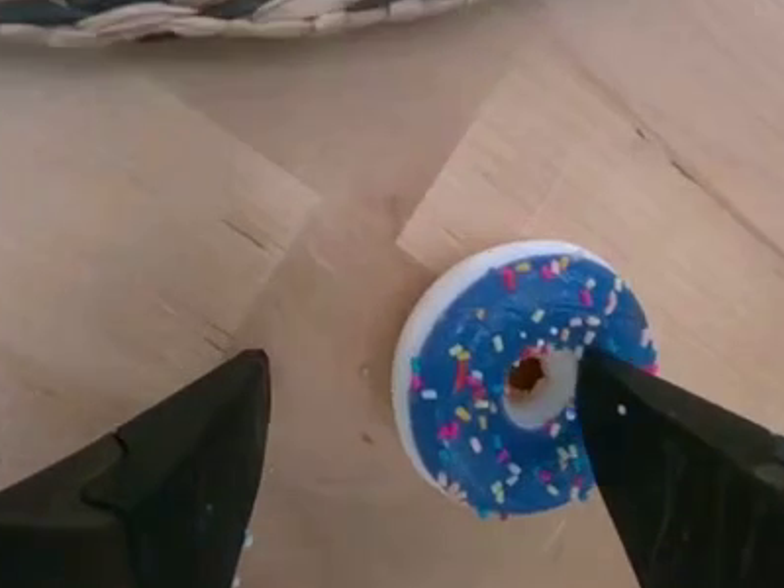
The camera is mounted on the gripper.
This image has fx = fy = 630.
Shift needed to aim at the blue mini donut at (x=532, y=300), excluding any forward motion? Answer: Right 0.015m, up 0.014m.
